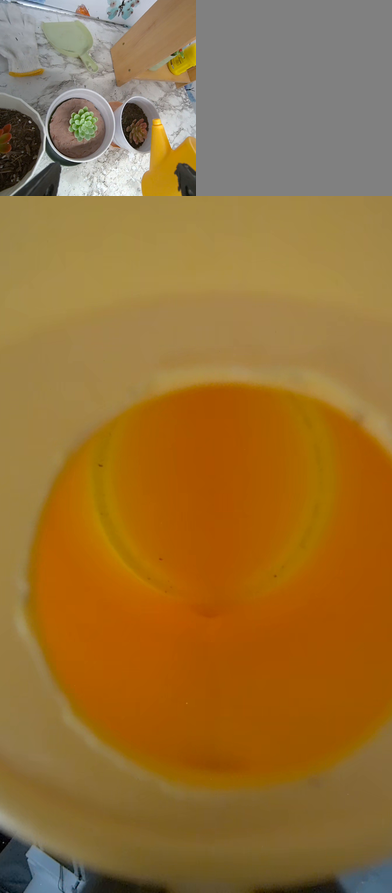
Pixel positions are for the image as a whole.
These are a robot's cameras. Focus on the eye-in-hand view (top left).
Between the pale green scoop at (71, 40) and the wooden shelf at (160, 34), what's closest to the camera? wooden shelf
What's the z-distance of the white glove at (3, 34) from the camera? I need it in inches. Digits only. 13.8
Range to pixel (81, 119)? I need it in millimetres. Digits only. 241
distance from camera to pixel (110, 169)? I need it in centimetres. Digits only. 34.8
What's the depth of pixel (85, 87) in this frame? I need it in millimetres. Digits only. 402
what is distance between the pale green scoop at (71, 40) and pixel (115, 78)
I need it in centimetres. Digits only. 18.9
